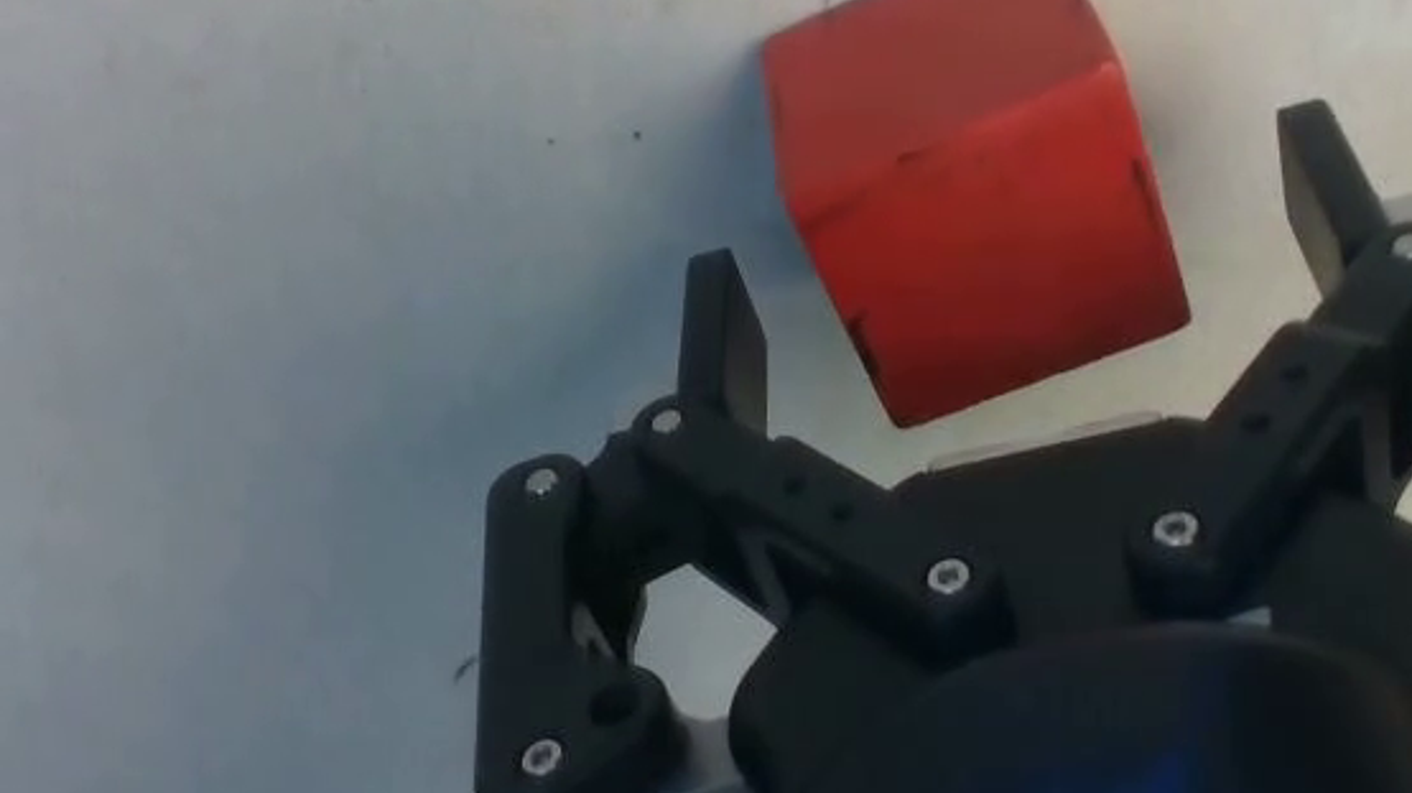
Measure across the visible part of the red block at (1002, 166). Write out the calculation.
Actual size ≈ 4.8 cm
Endpoints: (806, 242), (1135, 115)
Apparent size = √((1135 − 806)² + (242 − 115)²) = 353 px
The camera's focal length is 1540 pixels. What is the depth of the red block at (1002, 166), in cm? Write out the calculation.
Distance = focal length × actual size / apparent size = 1540 × 4.8 / 353 = 20.9 cm
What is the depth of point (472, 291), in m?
0.278
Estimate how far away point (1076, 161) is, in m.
0.214
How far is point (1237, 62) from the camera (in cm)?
26.4
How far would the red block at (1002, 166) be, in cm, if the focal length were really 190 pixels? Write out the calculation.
Distance = focal length × actual size / apparent size = 190 × 4.8 / 353 = 2.6 cm
